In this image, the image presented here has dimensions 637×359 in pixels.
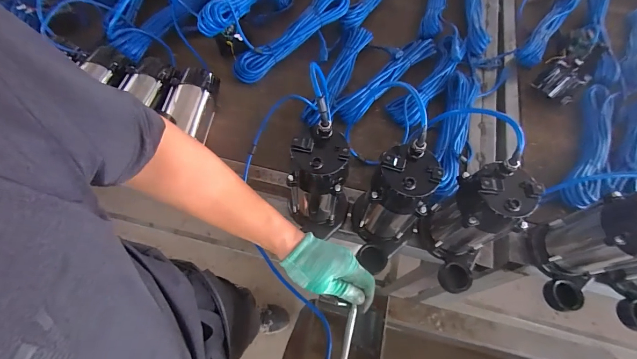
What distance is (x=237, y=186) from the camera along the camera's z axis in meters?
0.42

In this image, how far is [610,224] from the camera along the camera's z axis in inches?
18.58

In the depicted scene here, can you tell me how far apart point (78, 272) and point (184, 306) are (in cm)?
19.2

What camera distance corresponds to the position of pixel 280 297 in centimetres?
130.2

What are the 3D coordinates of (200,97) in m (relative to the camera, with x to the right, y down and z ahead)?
(-0.262, -0.183, 0.699)

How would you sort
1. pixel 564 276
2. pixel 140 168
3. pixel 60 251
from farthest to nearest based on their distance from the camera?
pixel 564 276 > pixel 140 168 > pixel 60 251

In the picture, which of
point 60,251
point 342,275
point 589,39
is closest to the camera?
point 60,251

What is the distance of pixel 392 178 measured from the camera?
0.45m

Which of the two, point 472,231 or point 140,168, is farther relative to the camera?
point 472,231

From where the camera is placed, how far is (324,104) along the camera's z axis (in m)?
0.42

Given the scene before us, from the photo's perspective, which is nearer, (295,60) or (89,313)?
(89,313)

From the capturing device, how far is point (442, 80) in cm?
78.5

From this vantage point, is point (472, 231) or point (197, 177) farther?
point (472, 231)

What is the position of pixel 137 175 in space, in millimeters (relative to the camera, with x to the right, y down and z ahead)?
(-215, -5, 375)

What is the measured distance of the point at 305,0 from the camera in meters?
0.92

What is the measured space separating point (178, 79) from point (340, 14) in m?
0.45

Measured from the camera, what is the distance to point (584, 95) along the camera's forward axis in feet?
2.49

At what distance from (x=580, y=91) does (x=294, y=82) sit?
2.297 feet

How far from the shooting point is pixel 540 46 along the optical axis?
82.0 centimetres

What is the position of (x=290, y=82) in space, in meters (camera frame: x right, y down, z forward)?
(-0.074, -0.256, 0.831)

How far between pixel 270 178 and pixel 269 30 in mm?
515

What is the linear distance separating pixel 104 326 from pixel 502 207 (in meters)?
0.46

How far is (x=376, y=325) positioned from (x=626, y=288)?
0.47m
